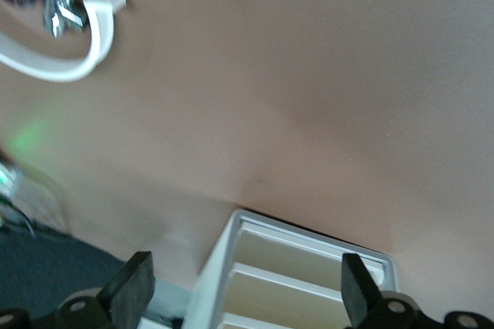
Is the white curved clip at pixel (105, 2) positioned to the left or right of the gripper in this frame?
left

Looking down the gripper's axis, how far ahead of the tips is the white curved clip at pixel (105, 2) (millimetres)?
119

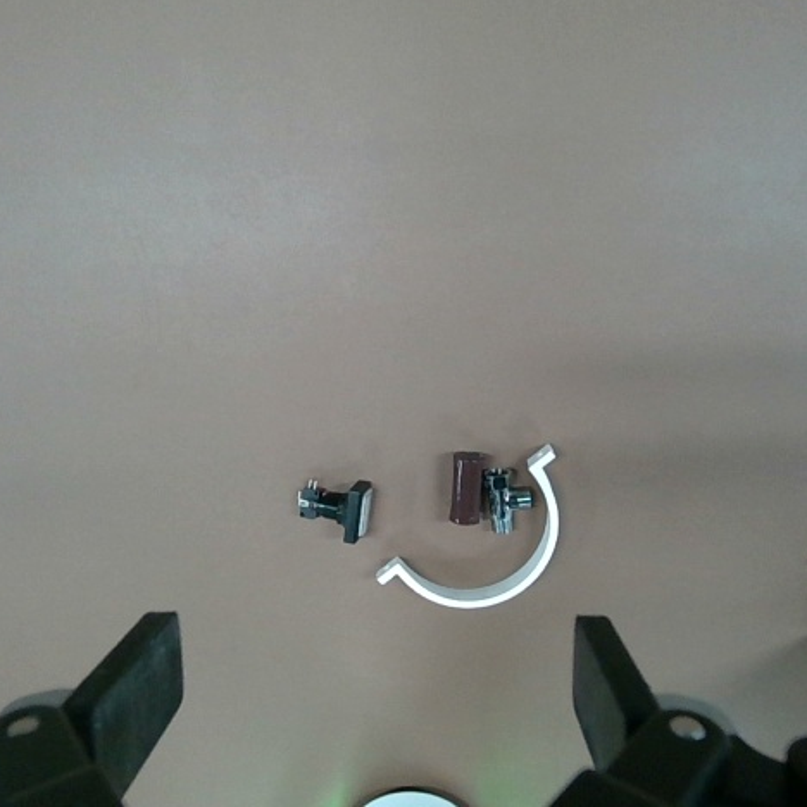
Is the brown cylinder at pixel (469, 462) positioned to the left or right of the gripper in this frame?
right

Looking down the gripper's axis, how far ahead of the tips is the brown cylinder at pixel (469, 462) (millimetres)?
423

